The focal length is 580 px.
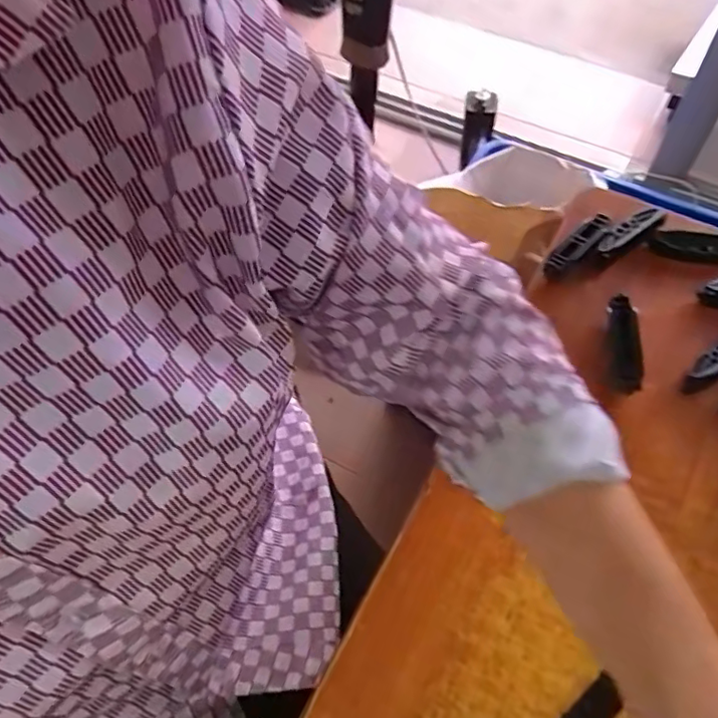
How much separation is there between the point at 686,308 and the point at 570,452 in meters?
0.24

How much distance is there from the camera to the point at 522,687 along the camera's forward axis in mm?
321

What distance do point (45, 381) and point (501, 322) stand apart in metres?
0.20

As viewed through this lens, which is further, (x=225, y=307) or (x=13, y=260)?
(x=225, y=307)

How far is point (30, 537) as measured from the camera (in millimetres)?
205

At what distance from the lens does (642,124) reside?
1.39m

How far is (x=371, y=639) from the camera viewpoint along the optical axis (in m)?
0.34

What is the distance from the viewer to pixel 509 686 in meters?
0.32

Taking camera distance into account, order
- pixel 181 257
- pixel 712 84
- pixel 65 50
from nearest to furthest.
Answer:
pixel 65 50 < pixel 181 257 < pixel 712 84

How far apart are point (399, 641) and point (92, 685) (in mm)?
163

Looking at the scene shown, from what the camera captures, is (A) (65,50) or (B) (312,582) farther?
(B) (312,582)

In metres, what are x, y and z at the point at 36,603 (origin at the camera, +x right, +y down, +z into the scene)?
(-0.127, 0.097, 0.233)

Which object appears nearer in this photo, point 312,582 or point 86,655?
point 86,655

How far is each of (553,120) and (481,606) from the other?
5.040 ft

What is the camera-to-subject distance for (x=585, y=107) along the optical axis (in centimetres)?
148.3

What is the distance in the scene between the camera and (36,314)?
0.18m

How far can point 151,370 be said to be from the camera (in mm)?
206

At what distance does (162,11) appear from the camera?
16.9 centimetres

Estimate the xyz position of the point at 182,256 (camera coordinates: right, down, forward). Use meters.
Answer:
(-0.063, -0.037, 0.214)

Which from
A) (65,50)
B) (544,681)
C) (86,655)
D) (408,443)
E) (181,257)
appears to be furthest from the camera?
(408,443)

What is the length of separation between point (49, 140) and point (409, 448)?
893 millimetres

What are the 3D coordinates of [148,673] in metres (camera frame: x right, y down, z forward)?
(-0.111, 0.166, 0.307)

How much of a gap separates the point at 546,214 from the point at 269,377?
0.59 meters
